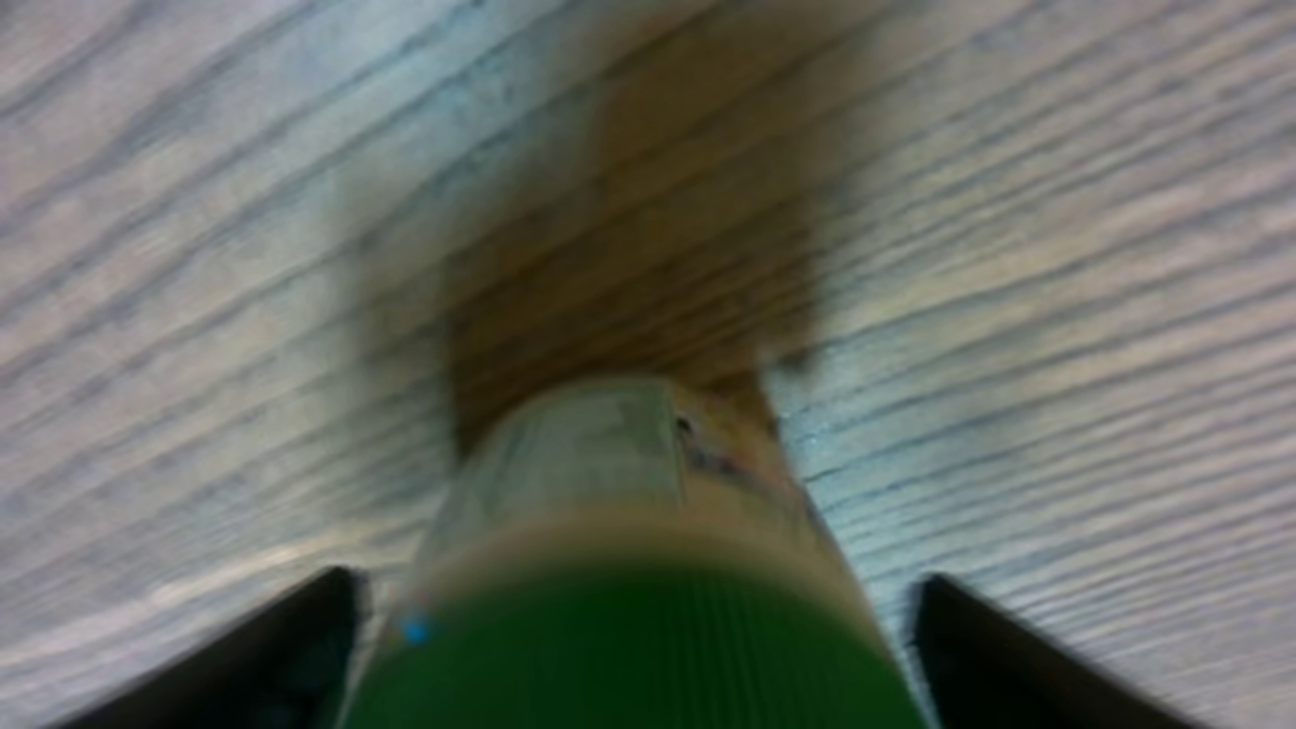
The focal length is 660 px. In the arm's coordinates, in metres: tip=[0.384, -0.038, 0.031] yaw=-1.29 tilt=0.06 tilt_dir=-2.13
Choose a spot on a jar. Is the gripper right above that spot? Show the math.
Jar: pixel (630, 547)
Where the gripper would land: (635, 460)
Error right in the picture ≈ -0.002 m
Error up in the picture ≈ 0.023 m, after correcting for the viewing angle (in raw pixels, the point is below the landing spot)
Picture right, in the arm's axes = (cos(yaw), sin(yaw)) = (cos(-1.29), sin(-1.29)) = (0.277, -0.961)
Picture up, in the arm's axes = (-sin(yaw), cos(yaw)) = (0.961, 0.277)
Move = error right × picture right + error up × picture up = -0.002 × (0.277, -0.961) + 0.023 × (0.961, 0.277) = (0.022, 0.008) m
Goal = tip + move = (0.384, -0.038) + (0.022, 0.008) = (0.406, -0.030) m
Distance to move = √(0.022² + 0.008²) = 0.023 m
Lined up (within 0.02 m)? 0.023 ≥ 0.02, so no
